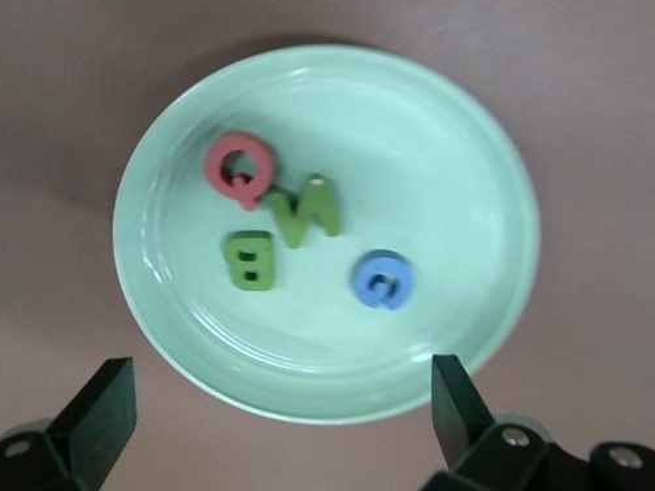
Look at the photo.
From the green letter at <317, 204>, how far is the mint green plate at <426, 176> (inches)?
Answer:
2.2 in.
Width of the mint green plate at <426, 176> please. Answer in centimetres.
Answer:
20.0 cm.
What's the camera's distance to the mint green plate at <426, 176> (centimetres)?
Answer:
24.5 cm.
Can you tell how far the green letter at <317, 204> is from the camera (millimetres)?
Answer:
246 mm.
